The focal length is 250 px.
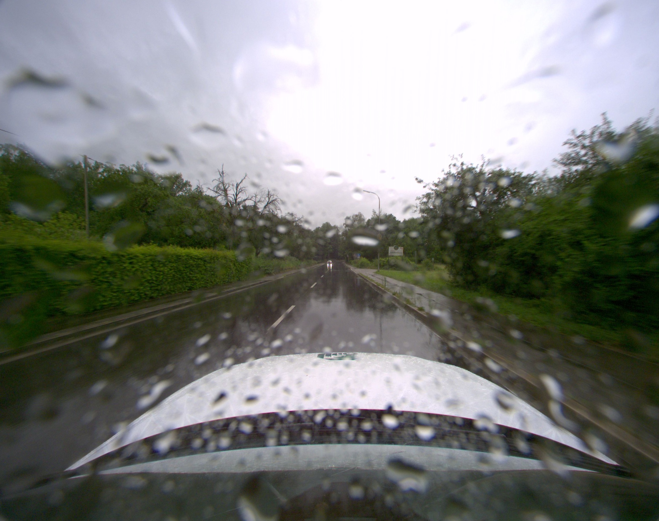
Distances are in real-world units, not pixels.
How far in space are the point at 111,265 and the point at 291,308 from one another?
5762 mm

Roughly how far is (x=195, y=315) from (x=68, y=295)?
5.80 m

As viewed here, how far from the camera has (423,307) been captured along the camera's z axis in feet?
22.9

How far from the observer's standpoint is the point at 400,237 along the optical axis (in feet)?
210

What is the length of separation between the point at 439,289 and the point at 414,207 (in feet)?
12.2

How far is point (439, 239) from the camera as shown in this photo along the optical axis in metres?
11.0

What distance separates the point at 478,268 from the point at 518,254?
11.0ft

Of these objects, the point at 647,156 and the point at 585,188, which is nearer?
the point at 647,156

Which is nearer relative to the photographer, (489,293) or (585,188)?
(585,188)

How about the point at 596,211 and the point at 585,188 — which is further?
the point at 585,188

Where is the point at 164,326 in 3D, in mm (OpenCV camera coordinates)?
(-6915, 2700, 10077)

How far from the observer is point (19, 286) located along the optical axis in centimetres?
550

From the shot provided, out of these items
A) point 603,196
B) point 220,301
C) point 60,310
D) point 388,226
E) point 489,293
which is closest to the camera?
point 603,196

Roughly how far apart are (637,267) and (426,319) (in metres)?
3.61

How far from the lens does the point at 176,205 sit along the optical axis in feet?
86.6

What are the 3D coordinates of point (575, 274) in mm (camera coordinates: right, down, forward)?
(4772, 307, 4877)

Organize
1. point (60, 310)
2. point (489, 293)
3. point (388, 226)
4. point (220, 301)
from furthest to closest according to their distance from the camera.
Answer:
point (388, 226)
point (220, 301)
point (489, 293)
point (60, 310)

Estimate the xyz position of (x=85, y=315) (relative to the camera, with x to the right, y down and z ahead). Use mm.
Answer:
(-7039, 1567, 6979)

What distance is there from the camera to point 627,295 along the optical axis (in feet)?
13.5

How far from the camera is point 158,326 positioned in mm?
9700

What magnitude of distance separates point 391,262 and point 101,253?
36.1 meters

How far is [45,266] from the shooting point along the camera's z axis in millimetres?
6002

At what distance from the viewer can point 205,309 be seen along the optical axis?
12984 mm
